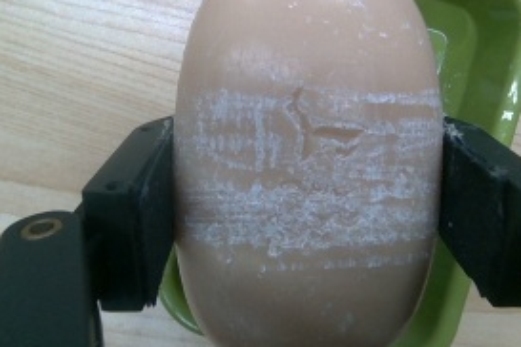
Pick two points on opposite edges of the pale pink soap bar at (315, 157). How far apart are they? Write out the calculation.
Actual size: about 5.1 cm
Endpoints: (174, 157), (439, 157)
Size in pixels = 439 - 174 = 265 px
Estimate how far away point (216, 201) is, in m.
0.074
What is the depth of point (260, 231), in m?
0.073
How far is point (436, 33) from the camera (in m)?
0.145
